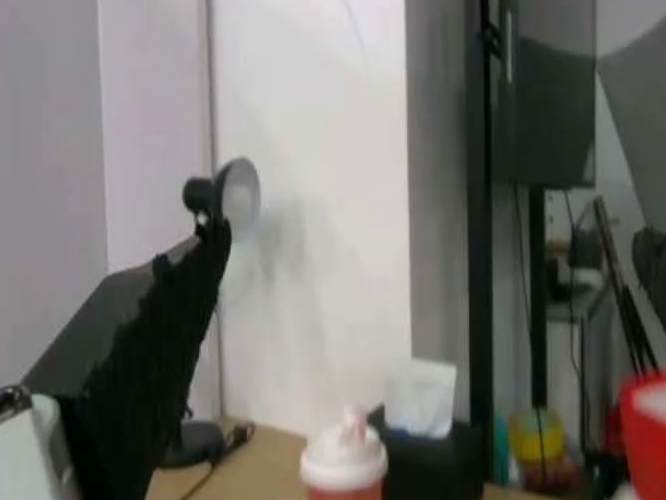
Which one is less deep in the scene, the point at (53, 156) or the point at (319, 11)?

The point at (319, 11).

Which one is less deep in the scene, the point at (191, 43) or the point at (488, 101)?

The point at (488, 101).

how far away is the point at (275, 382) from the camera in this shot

114.3 cm.

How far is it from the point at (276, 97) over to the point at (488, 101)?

47.4 cm.

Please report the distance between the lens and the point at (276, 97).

110.6 cm.

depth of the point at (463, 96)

109.8 cm.

